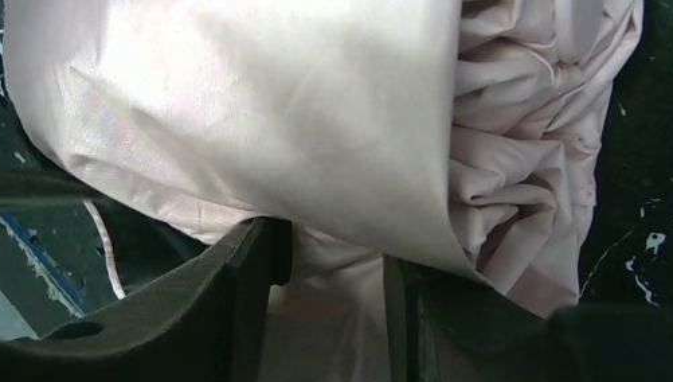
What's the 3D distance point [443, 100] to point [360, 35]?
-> 14 mm
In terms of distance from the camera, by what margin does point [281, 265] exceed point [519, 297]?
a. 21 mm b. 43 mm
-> a
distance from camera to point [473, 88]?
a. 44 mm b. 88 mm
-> b
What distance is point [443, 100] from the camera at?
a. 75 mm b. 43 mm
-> a
